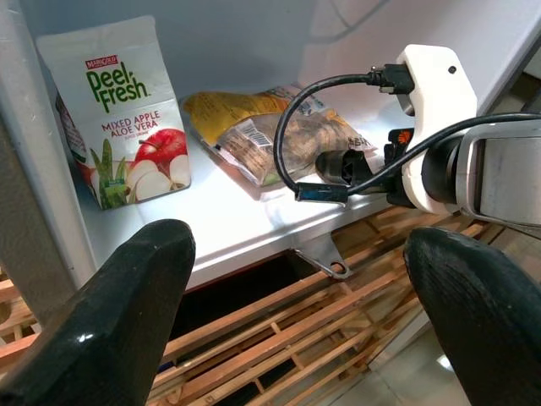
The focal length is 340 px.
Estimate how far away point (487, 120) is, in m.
0.190
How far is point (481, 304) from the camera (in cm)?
6.7
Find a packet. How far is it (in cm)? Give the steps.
Position in the image: (117, 106)
Edges: (94, 28), (142, 200)
Apparent size = √((142 − 94)² + (200 − 28)²) = 179 px
Real size ≈ 11.3 cm
Distance = focal length × real size ÷ apparent size = 340 × 11.3 ÷ 179 = 21.5 cm
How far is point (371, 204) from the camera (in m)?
0.309
